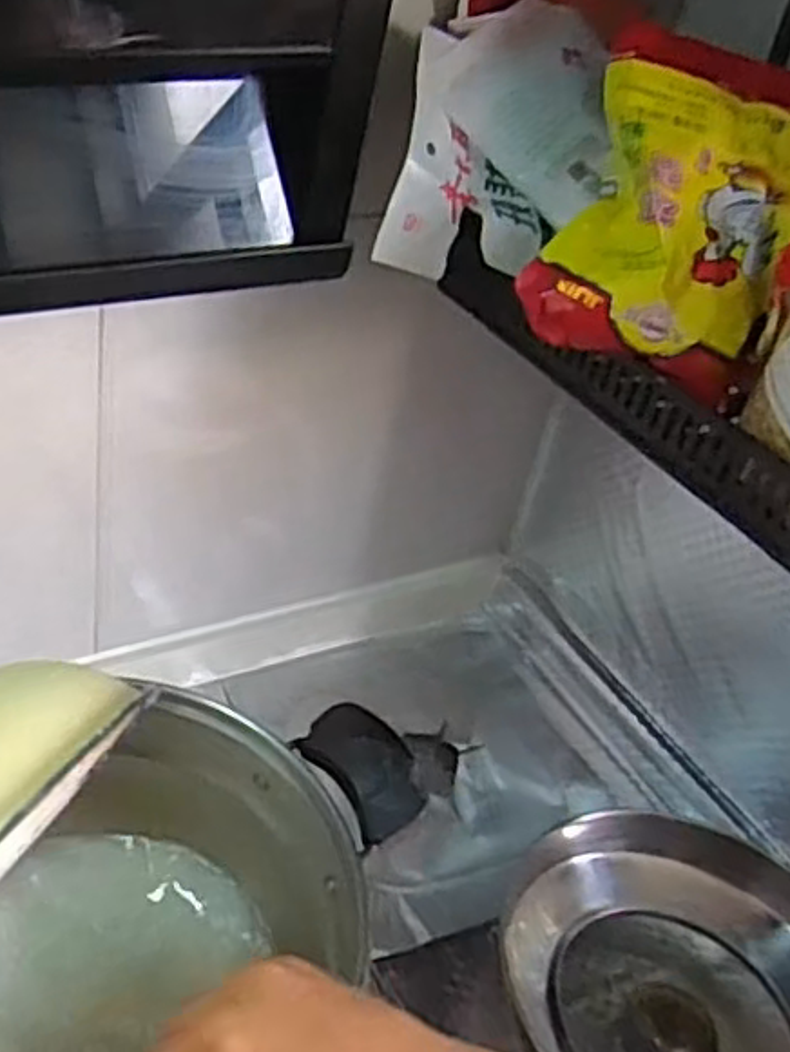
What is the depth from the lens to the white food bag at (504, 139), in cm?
62.3
